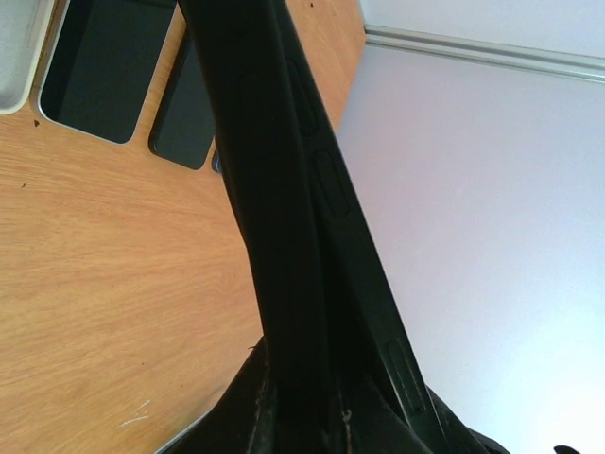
Input: Depth estimate for the spot at pixel (602, 107), please.
Output: About 24.5 inches
Input: What distance separates the spot at pixel (190, 296) from the camera?
Output: About 16.6 inches
Input: Where along the depth axis is the spot at pixel (596, 154), counting from the camera?
Output: About 24.5 inches
Input: Could you estimate how far the spot at pixel (166, 298) is from the camera?
Output: About 15.0 inches
Input: Checking: how far is the spot at pixel (495, 330) from my camera right now?
Output: About 26.1 inches
Input: What is the distance between the camera and the spot at pixel (328, 310)?
Output: About 2.9 inches
Input: From where this photo was taken, how far away is the spot at pixel (36, 317)?
Output: About 9.8 inches
